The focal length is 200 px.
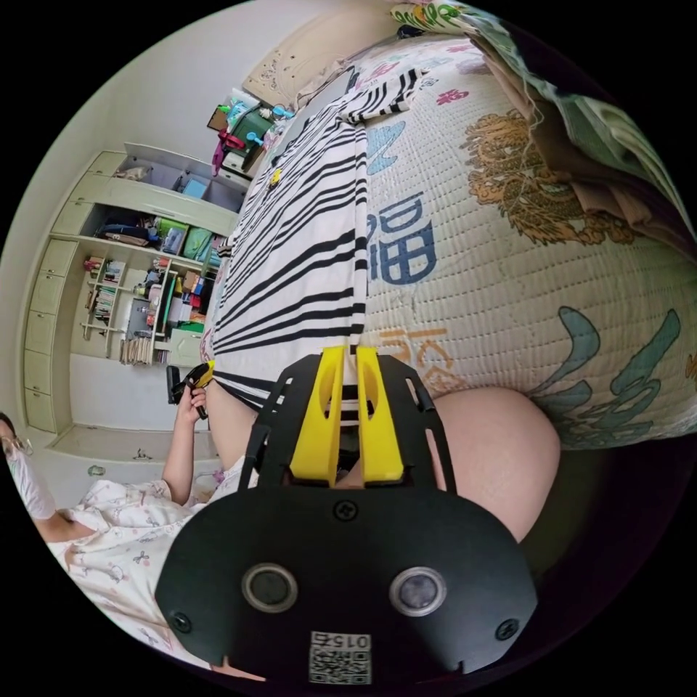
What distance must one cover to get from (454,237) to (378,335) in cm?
11.4

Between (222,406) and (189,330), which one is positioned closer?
(222,406)

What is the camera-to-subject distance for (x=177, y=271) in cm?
220.6

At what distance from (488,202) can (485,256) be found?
0.178ft

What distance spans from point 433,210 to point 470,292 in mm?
91

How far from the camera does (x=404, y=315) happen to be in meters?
0.177

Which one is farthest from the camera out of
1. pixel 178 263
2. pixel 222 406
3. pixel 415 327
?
pixel 178 263

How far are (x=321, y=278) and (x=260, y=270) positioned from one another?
21.2 cm

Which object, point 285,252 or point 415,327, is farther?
point 285,252

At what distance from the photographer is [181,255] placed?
217.6 centimetres

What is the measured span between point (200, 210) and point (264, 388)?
352.4 cm

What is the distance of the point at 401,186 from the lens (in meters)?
0.181

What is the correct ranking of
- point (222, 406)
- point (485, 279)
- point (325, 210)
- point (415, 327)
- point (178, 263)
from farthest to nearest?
1. point (178, 263)
2. point (222, 406)
3. point (325, 210)
4. point (415, 327)
5. point (485, 279)

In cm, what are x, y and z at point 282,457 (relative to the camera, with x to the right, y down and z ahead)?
(-2.2, 3.6, 6.4)

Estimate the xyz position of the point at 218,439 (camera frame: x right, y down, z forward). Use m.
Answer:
(-0.415, 0.279, 0.563)

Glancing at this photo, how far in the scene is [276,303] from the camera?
0.295m

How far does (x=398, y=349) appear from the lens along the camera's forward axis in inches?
7.36

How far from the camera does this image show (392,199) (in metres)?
0.190

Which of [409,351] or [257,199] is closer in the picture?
[409,351]

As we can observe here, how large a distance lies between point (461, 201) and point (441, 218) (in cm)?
2.6

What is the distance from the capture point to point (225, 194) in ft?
8.120

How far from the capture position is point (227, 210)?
97.02 inches

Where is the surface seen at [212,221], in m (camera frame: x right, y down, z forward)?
(-1.991, -1.999, 2.310)
